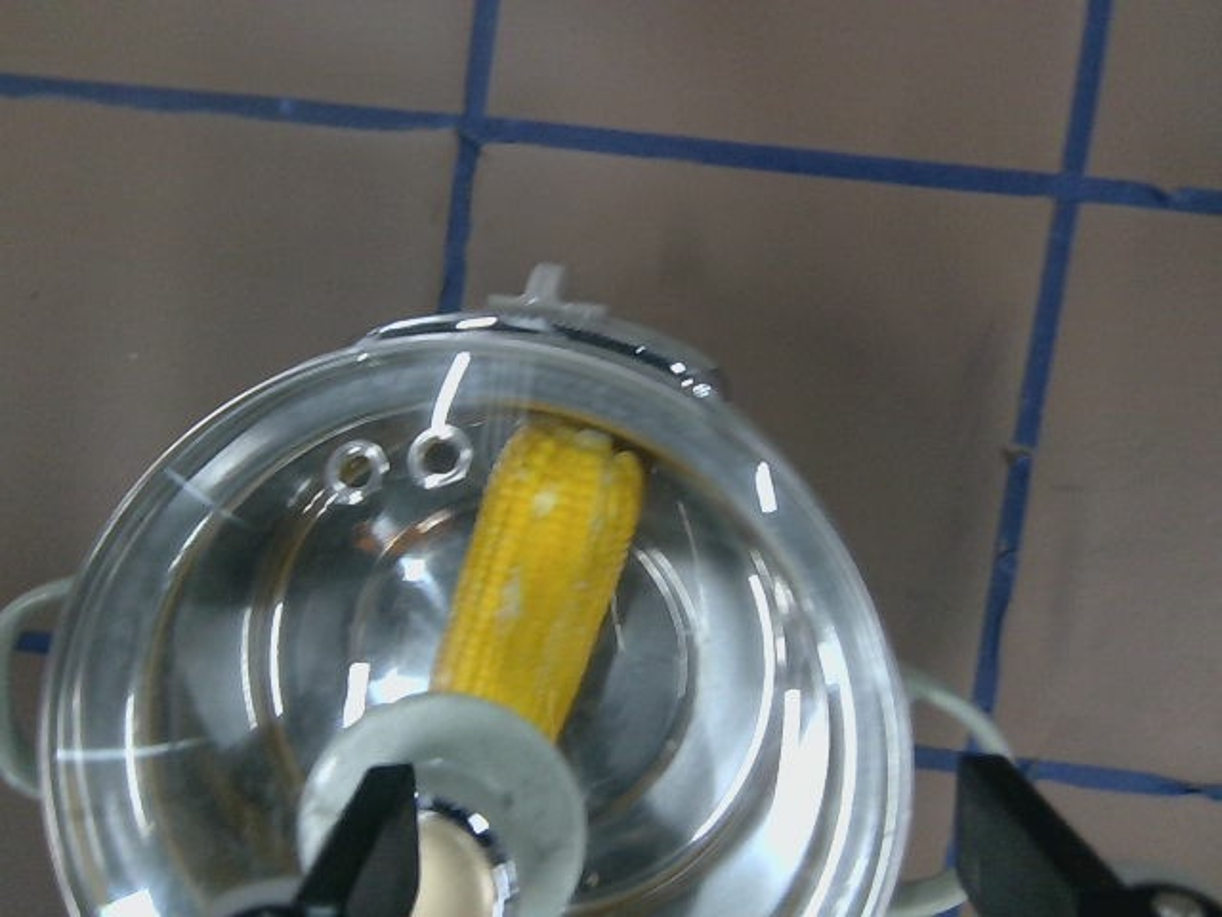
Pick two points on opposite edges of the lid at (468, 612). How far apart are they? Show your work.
Real span ≈ 22.8 cm
Endpoints: (65, 614), (873, 611)
Span in pixels = √((873 − 65)² + (614 − 611)²) = 808 px
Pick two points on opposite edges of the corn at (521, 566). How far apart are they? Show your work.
Real span ≈ 4.9 cm
Endpoints: (468, 549), (611, 597)
Span in pixels = √((611 − 468)² + (597 − 549)²) = 151 px
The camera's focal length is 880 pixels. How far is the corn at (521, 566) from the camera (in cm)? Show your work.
Depth = focal length × real span / span in pixels = 880 × 4.9 / 151 = 28.6 cm
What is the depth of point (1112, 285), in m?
0.352
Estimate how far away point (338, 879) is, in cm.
11.0
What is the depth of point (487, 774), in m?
0.204
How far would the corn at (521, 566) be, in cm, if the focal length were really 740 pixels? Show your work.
Depth = focal length × real span / span in pixels = 740 × 4.9 / 151 = 24.0 cm
